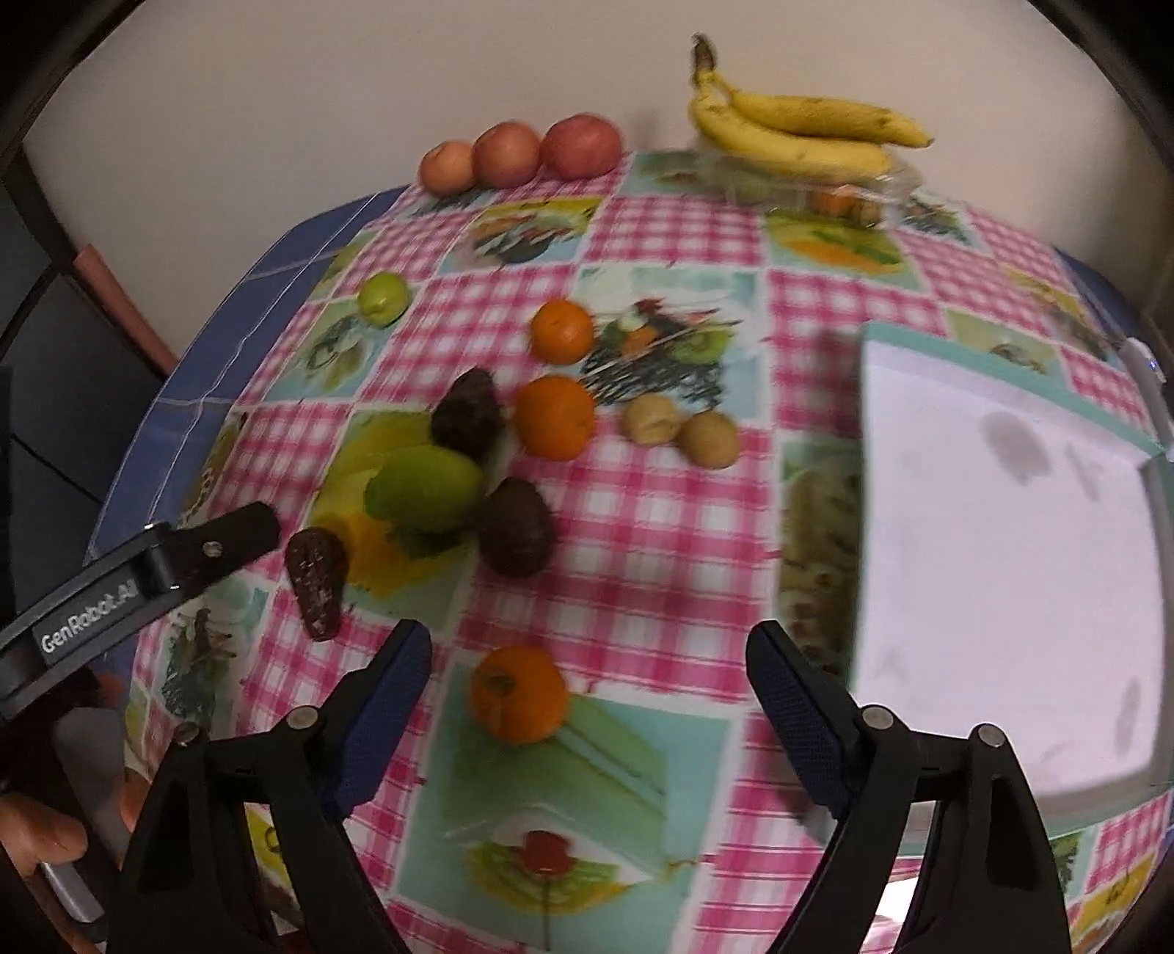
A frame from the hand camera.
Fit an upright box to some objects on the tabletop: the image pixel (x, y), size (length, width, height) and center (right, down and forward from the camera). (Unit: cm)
1. dark brown avocado: [516, 530], [3.8, 3.0, 2.8], [-2.7, 2.3, 18.3] cm
2. green mango: [426, 488], [6.1, 3.3, 3.4], [-7.4, 1.0, 19.7] cm
3. small beige potato: [709, 439], [2.4, 2.1, 2.1], [5.4, -1.3, 19.2] cm
4. orange fruit: [554, 415], [3.4, 2.9, 3.5], [-1.3, -2.2, 20.2] cm
5. small beige potato: [651, 419], [2.7, 1.7, 2.1], [3.0, -2.3, 20.3] cm
6. orange fruit: [562, 332], [3.2, 2.8, 2.9], [-1.1, -7.5, 23.6] cm

